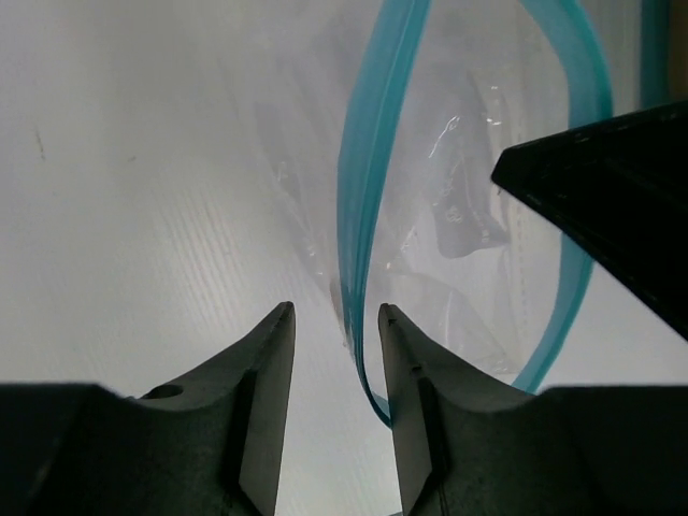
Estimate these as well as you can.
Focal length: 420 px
I want to know how far the spot at (x=103, y=337) is from the camera. (Unit: metres) Just the number. -> 0.254
Estimate how far from the lens the spot at (x=381, y=459) is. (Unit: metres) Just the number. -> 0.308
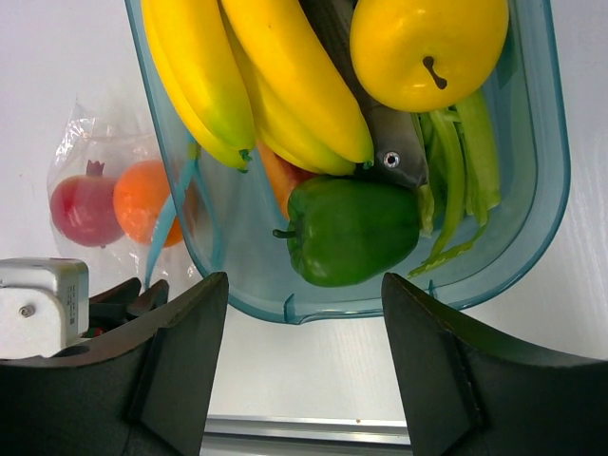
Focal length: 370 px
I want to know how far the spot at (x=223, y=369) is from the camera. (Unit: metres) Just the number. -> 0.403
Estimate how far from the lens the spot at (x=324, y=380) is. (Unit: metres) Just the number. -> 0.352
